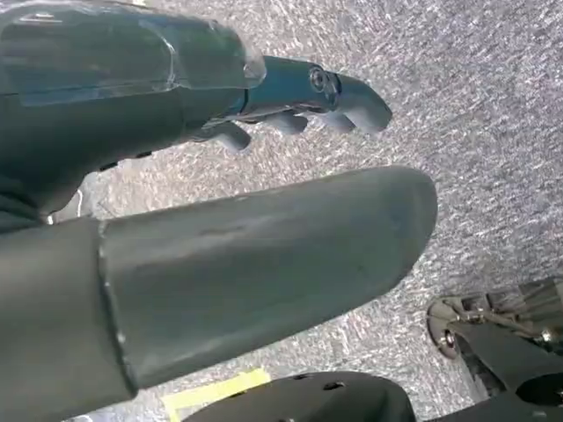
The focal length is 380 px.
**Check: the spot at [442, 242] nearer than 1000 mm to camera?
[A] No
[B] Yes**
B

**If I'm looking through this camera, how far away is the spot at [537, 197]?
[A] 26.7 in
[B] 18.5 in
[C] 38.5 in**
B

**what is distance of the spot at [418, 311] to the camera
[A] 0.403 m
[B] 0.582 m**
B

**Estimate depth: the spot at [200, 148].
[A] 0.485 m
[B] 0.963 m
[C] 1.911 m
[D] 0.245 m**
B

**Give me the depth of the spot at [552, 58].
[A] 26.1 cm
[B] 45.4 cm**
B

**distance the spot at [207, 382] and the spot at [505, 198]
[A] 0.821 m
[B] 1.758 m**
A

